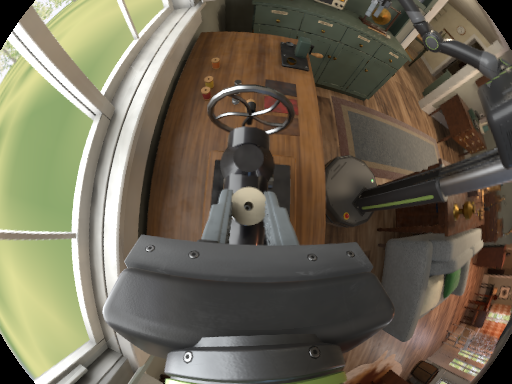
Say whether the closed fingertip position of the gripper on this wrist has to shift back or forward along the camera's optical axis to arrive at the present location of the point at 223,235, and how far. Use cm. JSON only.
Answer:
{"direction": "back", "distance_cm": 6.4}

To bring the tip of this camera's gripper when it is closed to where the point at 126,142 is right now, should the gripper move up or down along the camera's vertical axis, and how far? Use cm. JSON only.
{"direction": "up", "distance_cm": 12.2}

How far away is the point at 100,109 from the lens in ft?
0.88

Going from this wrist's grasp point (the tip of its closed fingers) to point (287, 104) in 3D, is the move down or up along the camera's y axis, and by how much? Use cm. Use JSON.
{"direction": "up", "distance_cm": 13.9}

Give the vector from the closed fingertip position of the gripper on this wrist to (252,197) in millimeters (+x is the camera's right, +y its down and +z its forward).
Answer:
(5, -3, -17)

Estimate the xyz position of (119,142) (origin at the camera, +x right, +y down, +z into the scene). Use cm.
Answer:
(-32.2, -11.7, 31.7)

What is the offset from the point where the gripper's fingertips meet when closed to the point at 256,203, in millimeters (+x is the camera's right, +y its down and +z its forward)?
(8, 2, -17)

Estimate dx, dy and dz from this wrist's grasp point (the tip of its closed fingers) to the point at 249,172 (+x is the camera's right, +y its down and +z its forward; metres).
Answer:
(-0.001, -0.033, 0.063)

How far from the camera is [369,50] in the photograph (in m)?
0.89

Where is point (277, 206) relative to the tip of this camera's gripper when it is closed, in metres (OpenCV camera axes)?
(0.024, 0.004, -0.028)

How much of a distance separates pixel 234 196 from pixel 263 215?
1.13 inches

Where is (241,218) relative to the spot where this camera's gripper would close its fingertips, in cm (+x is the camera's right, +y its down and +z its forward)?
(-0.4, 1.4, -2.0)

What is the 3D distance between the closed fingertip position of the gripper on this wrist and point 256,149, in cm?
9.4

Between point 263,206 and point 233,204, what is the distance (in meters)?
0.03

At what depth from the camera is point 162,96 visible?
47.6 centimetres

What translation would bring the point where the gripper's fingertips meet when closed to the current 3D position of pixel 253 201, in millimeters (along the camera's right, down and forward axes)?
(5, 1, -17)

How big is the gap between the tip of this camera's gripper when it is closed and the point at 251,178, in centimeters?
7.1

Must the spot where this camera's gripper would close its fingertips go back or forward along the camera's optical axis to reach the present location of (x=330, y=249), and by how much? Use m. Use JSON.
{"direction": "back", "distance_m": 0.088}

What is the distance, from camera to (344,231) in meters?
1.31

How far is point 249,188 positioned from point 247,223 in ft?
0.10
